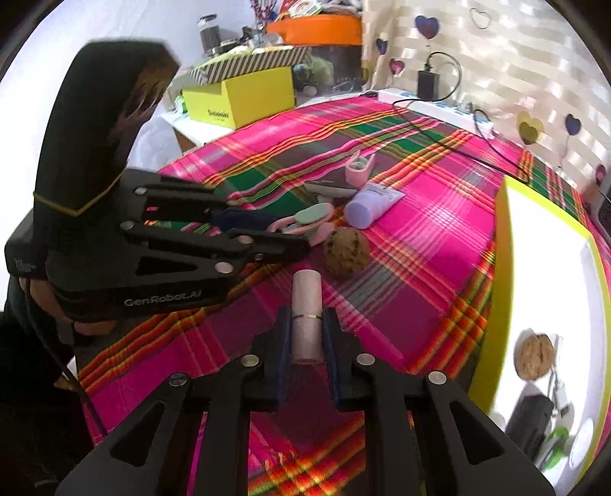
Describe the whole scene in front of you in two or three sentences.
Black gripper jaws hold a slim pale pink cylinder above a table with a bright plaid cloth. A walnut, a lavender tube and some small pink and green items lie on the cloth, and a white bin with a yellow rim on the right holds more objects. Boxes are stacked at the back, beside a pale curtain with hanging heart decorations.
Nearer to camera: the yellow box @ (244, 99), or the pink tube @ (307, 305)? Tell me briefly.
The pink tube, it seems.
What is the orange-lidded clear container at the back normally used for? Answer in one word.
Storage
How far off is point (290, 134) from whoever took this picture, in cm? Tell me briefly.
About 30.5 centimetres from the camera.
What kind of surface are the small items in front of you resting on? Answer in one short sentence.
They are resting on a table covered with a colourful plaid cloth.
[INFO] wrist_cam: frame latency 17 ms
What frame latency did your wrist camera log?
17 ms
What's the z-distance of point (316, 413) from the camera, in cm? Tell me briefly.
About 10.1 centimetres.
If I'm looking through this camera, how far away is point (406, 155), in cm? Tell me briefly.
Maybe 24.6 centimetres.
